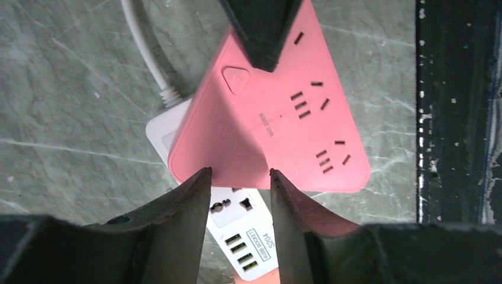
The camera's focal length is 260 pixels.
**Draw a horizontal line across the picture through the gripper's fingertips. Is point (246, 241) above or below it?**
below

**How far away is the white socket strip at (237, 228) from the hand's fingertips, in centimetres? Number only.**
6.7

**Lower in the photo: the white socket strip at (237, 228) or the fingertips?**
the white socket strip at (237, 228)

